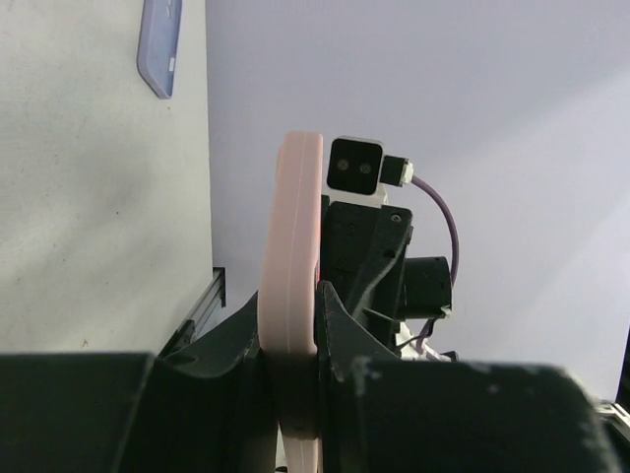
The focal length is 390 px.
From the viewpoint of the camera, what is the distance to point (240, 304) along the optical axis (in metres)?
0.871

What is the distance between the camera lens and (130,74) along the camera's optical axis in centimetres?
40.7

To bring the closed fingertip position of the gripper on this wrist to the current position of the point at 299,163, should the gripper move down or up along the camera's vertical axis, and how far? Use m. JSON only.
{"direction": "up", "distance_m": 0.038}

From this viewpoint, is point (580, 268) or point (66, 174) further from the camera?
point (580, 268)

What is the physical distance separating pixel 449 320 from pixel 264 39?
0.704m

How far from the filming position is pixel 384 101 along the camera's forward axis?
73.1 centimetres

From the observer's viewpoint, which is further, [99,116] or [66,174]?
[99,116]

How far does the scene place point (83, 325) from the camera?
34.8cm

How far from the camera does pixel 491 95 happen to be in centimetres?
73.0

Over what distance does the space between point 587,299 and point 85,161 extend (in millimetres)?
993

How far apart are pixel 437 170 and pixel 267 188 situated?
1.129 feet

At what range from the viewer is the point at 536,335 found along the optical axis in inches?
35.07

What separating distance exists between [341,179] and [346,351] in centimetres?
23.5

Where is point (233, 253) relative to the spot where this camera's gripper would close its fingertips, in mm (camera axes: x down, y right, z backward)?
(10, -165, -684)

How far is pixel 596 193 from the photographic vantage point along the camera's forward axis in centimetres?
79.3

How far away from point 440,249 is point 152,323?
1.943ft

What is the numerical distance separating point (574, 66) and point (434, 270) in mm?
648

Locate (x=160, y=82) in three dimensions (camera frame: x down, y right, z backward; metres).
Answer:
(-0.192, -0.184, -0.465)

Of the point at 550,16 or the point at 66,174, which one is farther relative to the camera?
the point at 550,16

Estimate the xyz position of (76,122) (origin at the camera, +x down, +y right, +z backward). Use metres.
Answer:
(-0.099, -0.199, -0.322)

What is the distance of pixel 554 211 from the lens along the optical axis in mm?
803

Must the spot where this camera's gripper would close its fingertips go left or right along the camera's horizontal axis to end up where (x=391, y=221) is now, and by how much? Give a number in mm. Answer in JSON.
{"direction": "right", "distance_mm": 57}

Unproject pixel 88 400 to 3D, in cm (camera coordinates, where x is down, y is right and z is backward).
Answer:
(1.3, -1.9, -3.2)

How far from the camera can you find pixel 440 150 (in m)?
0.761

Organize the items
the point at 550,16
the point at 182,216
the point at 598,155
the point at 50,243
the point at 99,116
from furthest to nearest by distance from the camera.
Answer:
the point at 598,155, the point at 550,16, the point at 182,216, the point at 99,116, the point at 50,243

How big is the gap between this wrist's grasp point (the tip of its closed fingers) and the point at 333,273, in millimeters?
106

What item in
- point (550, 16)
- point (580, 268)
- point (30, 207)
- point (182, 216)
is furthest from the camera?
point (580, 268)
